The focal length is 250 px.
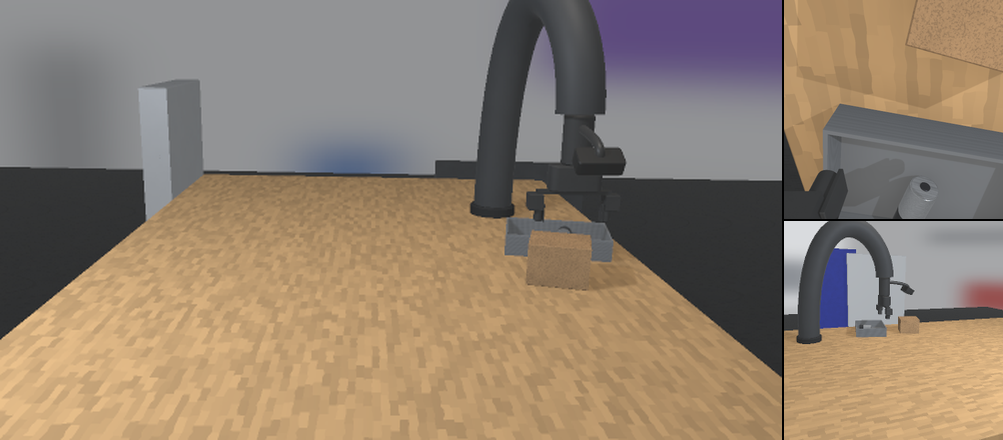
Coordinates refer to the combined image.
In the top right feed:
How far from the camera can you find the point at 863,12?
0.526ft

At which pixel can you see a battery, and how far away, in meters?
(915, 205), 0.200 meters

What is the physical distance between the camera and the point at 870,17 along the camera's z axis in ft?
0.53

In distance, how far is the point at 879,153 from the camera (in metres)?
0.21

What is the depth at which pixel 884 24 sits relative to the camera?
162mm

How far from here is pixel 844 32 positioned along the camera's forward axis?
0.17m

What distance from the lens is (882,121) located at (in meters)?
0.18

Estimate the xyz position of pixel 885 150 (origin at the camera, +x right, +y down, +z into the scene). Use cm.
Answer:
(-0.7, 3.4, 20.8)

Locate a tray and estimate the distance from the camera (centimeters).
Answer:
[960, 181], 21.6 centimeters

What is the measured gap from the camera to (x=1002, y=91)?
0.17 meters

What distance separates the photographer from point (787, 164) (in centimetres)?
117.3

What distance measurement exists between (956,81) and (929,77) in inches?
0.75

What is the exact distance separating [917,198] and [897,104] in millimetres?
77

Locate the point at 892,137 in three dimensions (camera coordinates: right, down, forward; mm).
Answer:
(0, 19, 167)
